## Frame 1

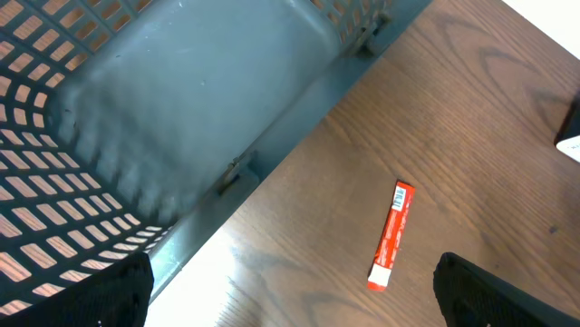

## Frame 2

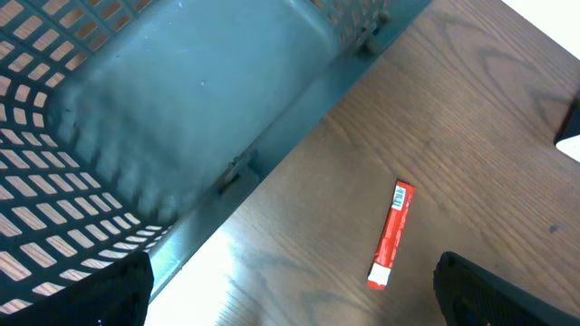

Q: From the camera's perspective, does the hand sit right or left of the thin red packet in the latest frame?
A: left
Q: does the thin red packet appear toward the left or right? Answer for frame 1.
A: right
